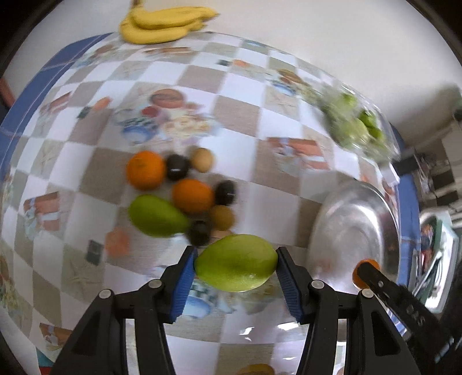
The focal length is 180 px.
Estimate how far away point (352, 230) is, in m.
0.220
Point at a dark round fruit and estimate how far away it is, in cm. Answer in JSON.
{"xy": [178, 164], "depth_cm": 16.4}
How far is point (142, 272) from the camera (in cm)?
14.8
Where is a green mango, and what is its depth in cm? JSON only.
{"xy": [151, 214], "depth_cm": 13.6}
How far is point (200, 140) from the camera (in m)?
0.195
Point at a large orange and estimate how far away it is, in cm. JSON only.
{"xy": [146, 170], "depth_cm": 14.4}
